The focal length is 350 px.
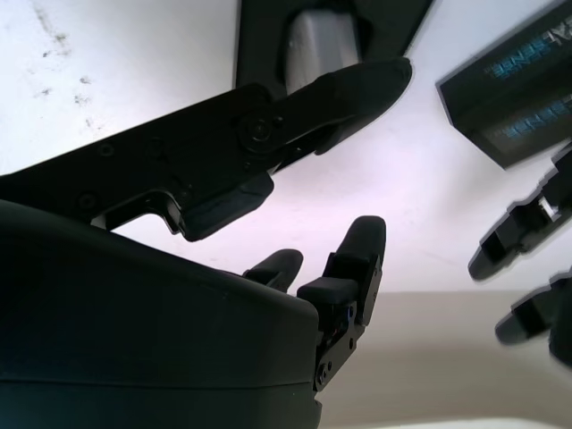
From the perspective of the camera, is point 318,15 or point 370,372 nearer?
point 318,15

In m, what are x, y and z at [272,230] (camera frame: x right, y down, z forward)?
(-0.027, 0.020, 0.454)

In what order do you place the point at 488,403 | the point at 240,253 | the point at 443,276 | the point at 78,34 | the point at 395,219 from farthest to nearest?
the point at 488,403 → the point at 443,276 → the point at 240,253 → the point at 395,219 → the point at 78,34

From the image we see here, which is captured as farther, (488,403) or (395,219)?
(488,403)

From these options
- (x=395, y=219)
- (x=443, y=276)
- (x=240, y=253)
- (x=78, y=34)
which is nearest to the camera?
(x=78, y=34)

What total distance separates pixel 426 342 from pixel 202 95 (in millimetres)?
1018

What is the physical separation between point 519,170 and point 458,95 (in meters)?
0.178

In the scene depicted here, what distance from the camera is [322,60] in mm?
153

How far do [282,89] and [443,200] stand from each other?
0.283 m

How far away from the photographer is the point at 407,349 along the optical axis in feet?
3.355

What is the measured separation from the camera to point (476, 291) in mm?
804

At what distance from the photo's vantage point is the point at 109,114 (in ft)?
0.852

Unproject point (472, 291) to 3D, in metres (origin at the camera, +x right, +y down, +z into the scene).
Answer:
(0.411, 0.177, 0.802)

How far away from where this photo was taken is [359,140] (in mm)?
303

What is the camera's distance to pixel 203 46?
214 mm

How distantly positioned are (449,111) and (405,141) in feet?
0.242

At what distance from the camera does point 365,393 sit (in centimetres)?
93.5

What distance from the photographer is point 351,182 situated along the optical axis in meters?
0.363

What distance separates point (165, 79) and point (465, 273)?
632 millimetres

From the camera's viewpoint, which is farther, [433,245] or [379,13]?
[433,245]

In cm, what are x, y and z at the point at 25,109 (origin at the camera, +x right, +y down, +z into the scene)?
(-19.4, -7.6, 25.1)

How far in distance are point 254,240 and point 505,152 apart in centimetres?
31.7

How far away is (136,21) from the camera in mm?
198
